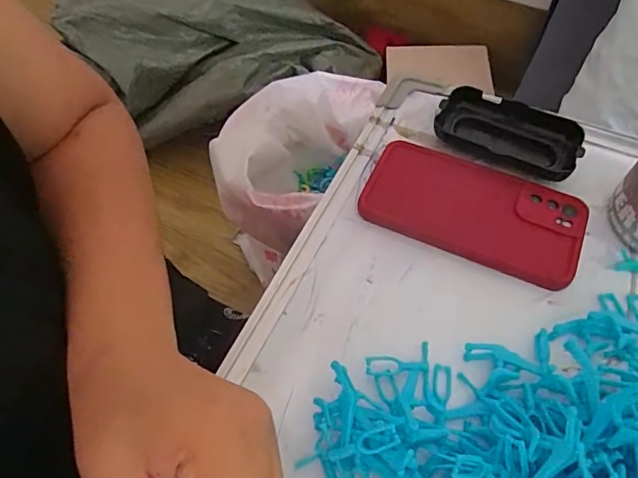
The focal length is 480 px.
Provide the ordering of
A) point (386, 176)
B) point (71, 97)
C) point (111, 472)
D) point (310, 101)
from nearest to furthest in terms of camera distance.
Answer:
1. point (111, 472)
2. point (71, 97)
3. point (386, 176)
4. point (310, 101)

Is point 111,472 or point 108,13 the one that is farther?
point 108,13

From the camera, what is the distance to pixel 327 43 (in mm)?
1011

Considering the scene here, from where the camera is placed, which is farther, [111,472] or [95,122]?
[95,122]

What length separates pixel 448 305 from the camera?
0.323 meters

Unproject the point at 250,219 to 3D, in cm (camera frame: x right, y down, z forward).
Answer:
(-8.5, -2.5, 59.7)

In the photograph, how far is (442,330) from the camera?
1.032 ft

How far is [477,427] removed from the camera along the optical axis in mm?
275

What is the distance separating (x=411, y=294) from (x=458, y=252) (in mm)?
48

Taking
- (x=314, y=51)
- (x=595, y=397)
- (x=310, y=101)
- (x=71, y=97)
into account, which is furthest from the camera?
(x=314, y=51)

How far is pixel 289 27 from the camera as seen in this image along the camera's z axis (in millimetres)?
1048

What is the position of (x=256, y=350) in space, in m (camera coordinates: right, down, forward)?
(-0.041, 0.074, 0.320)

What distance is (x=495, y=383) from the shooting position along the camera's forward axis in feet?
0.945

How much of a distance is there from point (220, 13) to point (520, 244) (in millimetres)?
932

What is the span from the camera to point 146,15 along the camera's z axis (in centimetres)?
102.1

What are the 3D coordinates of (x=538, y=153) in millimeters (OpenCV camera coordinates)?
(179, -70, 377)

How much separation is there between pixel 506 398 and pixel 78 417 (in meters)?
0.228

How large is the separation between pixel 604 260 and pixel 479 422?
0.511 feet

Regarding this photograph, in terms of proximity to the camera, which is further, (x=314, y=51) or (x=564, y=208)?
(x=314, y=51)

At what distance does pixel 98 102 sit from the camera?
1.168 ft

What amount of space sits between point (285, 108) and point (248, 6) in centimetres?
51.6

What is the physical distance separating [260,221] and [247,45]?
0.619 m

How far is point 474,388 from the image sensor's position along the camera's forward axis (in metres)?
0.291
